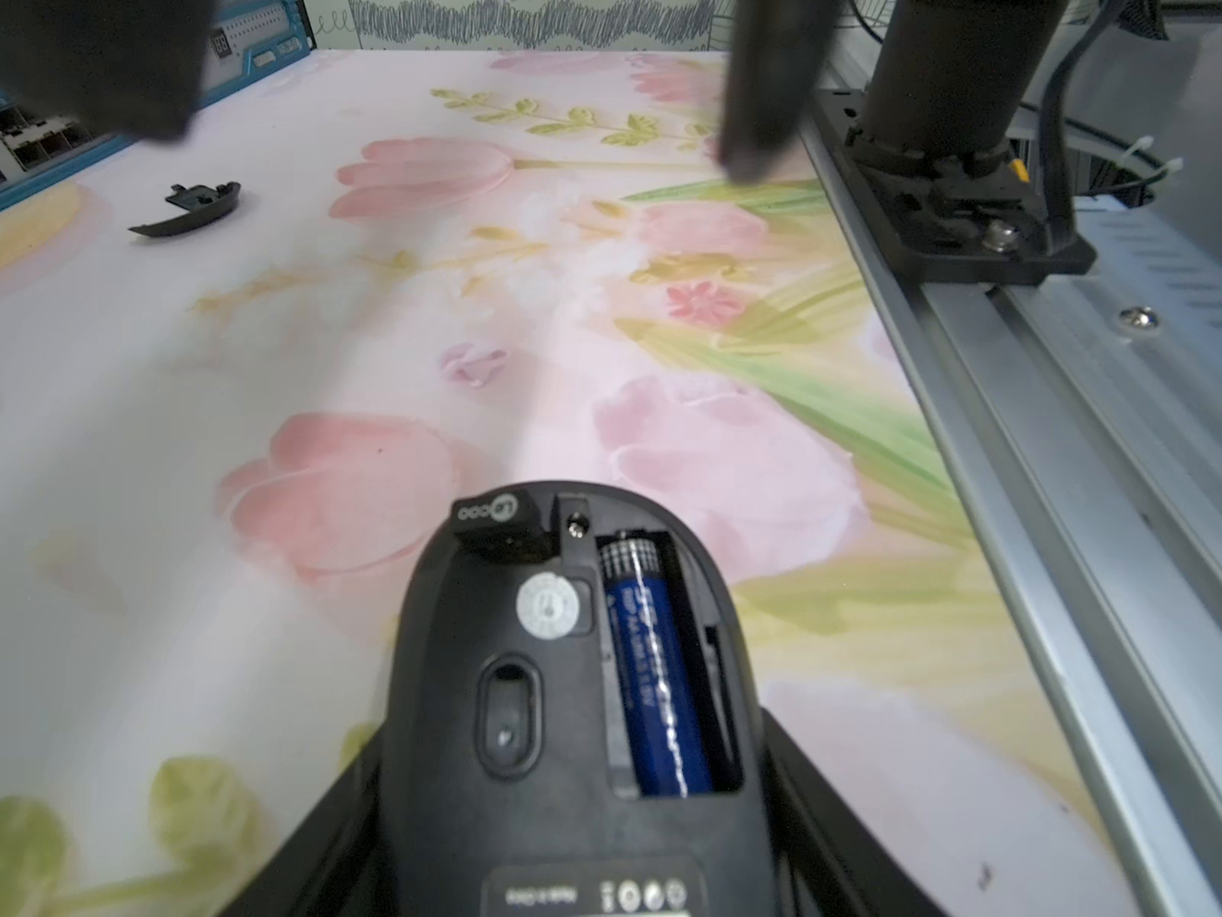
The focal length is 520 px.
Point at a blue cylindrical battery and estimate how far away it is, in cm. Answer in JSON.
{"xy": [670, 762], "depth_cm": 6.9}
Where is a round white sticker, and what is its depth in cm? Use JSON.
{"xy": [548, 606], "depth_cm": 7.9}
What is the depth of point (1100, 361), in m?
0.167
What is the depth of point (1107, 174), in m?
0.251
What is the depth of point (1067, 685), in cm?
10.5
